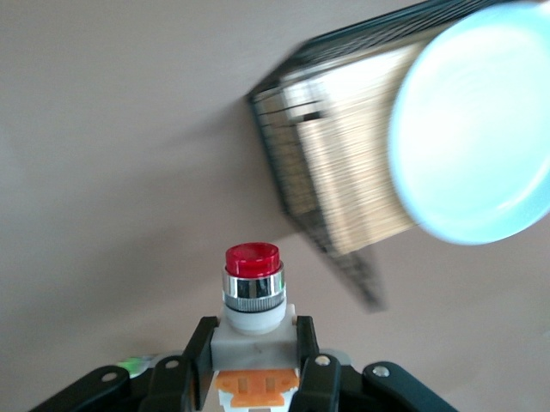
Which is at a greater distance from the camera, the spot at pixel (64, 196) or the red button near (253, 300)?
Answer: The spot at pixel (64, 196).
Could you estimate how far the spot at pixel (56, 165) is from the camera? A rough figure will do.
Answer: 37 cm.
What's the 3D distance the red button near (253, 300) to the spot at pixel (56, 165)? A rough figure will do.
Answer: 34 cm.
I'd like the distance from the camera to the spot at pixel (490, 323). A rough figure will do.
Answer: 56 cm.
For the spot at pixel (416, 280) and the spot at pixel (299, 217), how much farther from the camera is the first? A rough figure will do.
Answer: 8 cm.
